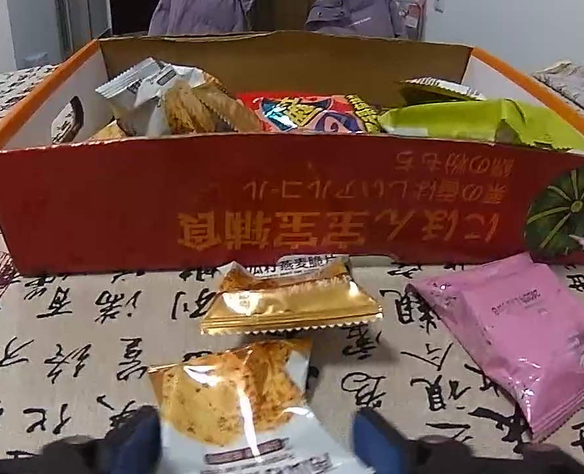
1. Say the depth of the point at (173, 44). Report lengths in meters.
It's roughly 0.38 m from the lens.
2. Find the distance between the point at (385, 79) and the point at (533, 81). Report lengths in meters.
My estimate is 0.14 m.
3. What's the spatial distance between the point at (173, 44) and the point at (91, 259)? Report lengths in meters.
~0.23 m
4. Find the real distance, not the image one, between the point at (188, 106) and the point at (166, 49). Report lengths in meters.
Somewhere around 0.17 m.
